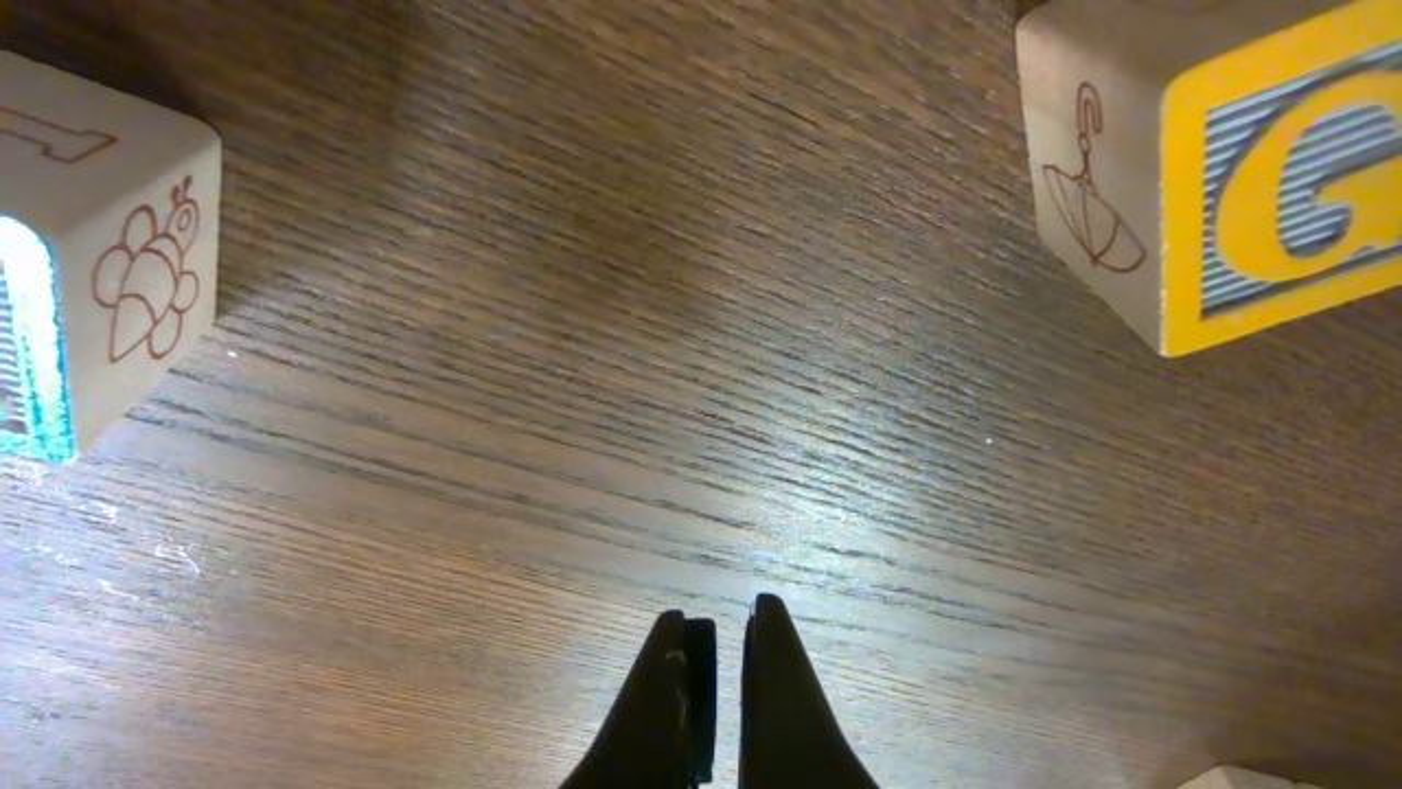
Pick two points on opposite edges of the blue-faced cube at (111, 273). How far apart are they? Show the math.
True size: about 3.7 cm
Opposite edges: (111, 90), (111, 424)
Apparent size = 424 - 90 = 334 px
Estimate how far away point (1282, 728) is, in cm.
18.2
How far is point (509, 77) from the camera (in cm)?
8.3
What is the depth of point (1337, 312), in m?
0.108
